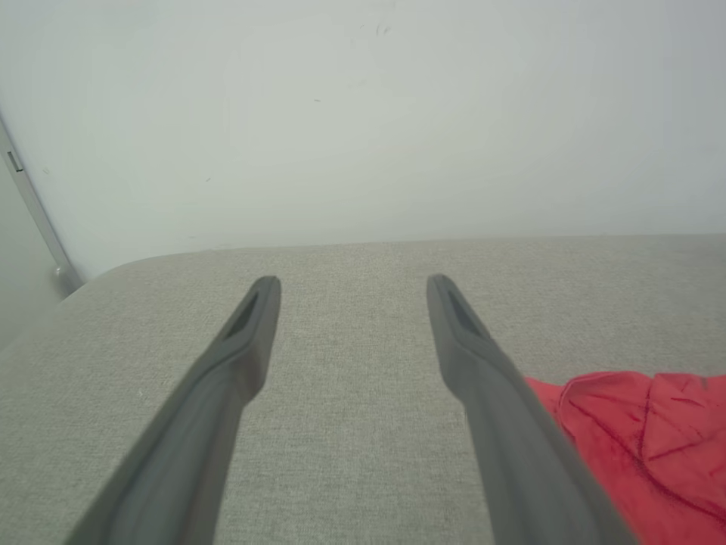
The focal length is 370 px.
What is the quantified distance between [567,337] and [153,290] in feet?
1.372

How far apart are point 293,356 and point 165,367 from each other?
0.337 feet

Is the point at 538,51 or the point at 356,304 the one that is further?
the point at 538,51

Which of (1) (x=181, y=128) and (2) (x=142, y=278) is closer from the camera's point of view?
(2) (x=142, y=278)

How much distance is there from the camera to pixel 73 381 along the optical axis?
29.8cm

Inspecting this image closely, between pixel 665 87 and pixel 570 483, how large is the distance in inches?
28.77

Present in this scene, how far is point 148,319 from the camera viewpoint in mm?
363

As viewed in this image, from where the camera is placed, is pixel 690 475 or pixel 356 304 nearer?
pixel 690 475

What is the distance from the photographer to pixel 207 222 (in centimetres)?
71.6

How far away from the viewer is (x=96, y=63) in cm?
56.9

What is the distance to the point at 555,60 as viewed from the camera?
533 mm

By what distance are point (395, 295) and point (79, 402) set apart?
0.270 metres

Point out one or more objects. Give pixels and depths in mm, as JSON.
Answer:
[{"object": "thin metal strip", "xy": [7, 160], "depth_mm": 632}]

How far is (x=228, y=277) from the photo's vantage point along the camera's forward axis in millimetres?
430

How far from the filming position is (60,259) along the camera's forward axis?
75.7 centimetres

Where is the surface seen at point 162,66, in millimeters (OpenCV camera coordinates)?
(-316, -326, 568)

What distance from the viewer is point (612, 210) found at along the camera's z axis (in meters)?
0.648

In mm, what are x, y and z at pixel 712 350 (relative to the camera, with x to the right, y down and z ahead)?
(264, 59, 267)
